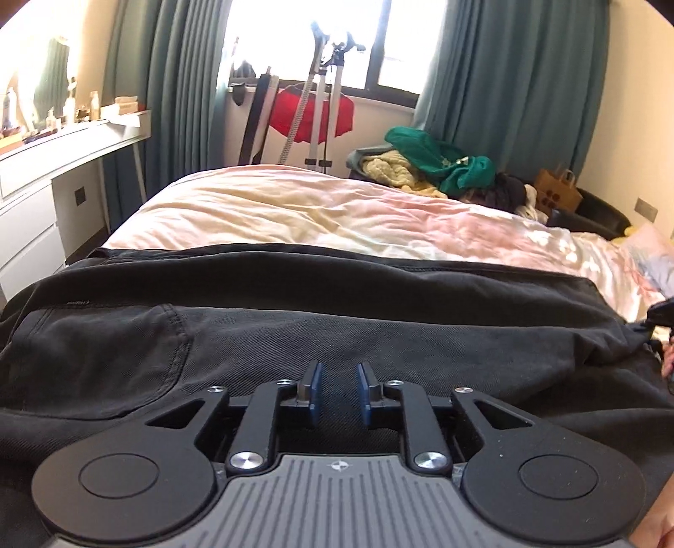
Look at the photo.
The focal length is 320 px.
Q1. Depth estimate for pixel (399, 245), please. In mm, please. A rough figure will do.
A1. Maybe 479 millimetres.

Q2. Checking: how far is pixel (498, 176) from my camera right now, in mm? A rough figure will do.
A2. Pixel (498, 176) sits about 1349 millimetres away.

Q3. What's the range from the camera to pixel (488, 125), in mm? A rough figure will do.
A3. Pixel (488, 125) sits about 1494 millimetres away.

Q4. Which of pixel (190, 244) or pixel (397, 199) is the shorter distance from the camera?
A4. Closer: pixel (190, 244)

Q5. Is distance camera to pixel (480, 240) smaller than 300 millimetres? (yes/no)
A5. no

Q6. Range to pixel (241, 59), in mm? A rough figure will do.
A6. 1425 millimetres or so.

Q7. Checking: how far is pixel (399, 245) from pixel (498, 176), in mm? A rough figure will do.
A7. Best guess: 1225 millimetres.

